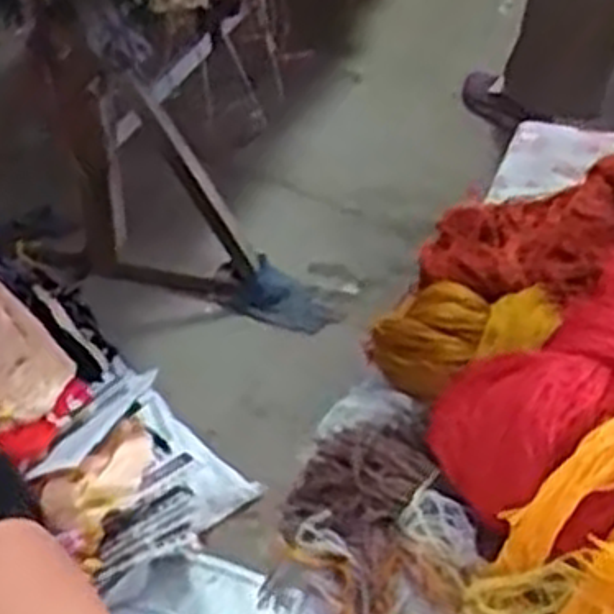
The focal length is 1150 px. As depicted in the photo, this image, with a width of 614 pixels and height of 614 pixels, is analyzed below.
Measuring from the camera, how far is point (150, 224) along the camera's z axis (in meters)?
1.678

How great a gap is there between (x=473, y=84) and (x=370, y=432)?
1.394 meters

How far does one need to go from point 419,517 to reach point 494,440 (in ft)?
0.180

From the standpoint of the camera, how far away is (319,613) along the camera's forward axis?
0.584 meters

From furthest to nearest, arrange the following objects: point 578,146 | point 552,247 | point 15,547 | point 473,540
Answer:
point 578,146 → point 552,247 → point 473,540 → point 15,547

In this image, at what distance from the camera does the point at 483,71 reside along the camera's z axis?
1.970 metres

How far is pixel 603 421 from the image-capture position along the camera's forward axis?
1.809 feet

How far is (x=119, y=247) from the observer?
1.661 meters

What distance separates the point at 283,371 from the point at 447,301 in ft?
3.171

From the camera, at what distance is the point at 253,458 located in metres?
1.608

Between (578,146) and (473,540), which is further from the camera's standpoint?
(578,146)

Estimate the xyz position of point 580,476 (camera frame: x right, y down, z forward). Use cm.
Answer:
(11.8, 7.3, 53.6)

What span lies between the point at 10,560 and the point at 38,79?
1425 mm

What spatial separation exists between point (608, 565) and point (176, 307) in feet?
4.051

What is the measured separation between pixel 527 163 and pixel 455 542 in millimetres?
407

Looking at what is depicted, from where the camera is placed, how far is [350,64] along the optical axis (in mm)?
2139

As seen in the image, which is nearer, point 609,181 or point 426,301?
point 426,301

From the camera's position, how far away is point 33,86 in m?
1.601

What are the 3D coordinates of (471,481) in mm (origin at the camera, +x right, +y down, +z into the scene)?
(76, 81, 574)

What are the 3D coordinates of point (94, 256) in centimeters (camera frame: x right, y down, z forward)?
(-31.6, -7.4, 169.6)

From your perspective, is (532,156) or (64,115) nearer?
(532,156)

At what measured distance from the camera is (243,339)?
5.396ft

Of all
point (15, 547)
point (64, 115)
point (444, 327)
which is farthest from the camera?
point (64, 115)
